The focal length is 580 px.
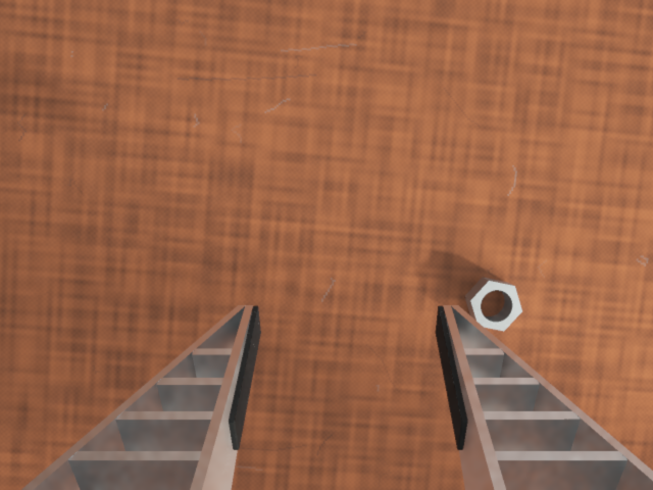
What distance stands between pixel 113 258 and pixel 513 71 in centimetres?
12.1

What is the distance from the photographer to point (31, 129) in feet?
0.518

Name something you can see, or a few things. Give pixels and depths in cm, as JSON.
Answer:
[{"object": "nut", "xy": [508, 307], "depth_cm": 16.1}]

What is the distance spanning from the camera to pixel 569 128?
0.526ft

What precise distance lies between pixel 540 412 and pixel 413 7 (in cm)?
11.2

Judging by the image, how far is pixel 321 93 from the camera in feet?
0.519

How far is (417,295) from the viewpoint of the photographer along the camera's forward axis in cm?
16.4

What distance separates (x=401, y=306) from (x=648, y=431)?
84 millimetres

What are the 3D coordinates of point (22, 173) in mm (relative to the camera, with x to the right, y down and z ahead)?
(-81, -19, 159)

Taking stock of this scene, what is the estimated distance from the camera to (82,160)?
0.159 m

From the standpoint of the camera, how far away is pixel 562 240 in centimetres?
16.4

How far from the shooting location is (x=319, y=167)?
16.0 cm

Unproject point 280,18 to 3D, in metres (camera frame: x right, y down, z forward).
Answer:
(-0.012, -0.060, 0.156)

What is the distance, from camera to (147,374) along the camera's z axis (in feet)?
0.542

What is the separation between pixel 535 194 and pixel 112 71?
4.70 inches
